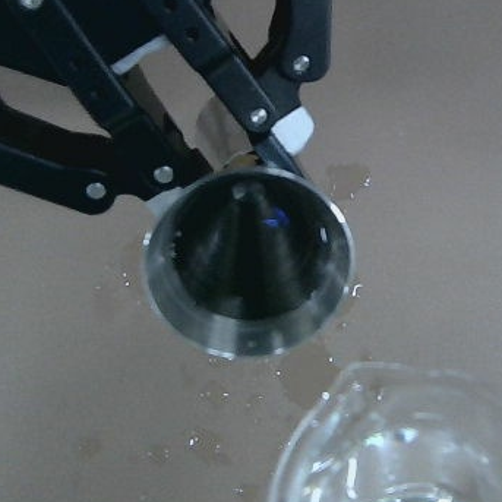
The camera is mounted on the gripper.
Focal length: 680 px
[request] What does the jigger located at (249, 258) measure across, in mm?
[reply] Close to 45 millimetres.
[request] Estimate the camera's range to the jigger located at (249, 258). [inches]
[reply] 7 inches, roughly.
